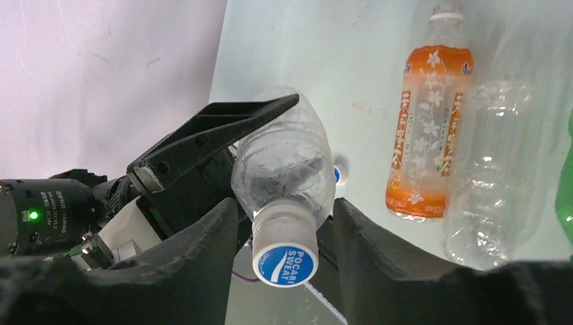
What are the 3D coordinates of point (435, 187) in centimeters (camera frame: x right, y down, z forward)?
(14.9, 2.5, 32.0)

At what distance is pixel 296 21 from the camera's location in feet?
1.707

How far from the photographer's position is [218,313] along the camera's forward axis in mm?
105

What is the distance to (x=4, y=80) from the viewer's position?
52.6 cm

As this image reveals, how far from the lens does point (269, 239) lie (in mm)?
139

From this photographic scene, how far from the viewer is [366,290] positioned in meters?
0.082

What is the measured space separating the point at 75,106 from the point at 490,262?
70.3 cm

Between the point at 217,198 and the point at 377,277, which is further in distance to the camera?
the point at 217,198

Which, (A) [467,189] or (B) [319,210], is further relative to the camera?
(A) [467,189]

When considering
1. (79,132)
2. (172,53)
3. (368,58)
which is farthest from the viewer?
(172,53)

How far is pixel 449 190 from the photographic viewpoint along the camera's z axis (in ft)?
1.068

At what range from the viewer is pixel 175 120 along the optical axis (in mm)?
754

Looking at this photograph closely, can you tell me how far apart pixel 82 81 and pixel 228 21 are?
1.006 feet

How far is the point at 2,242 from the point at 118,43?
517 mm

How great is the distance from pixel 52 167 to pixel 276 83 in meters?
0.475

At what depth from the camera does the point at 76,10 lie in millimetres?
547

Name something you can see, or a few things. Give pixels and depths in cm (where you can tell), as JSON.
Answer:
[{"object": "blue-and-white cap", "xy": [285, 265], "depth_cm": 14.0}, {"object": "clear bottle", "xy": [284, 162]}]

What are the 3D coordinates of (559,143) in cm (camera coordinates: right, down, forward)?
(24.6, -1.7, 28.6)
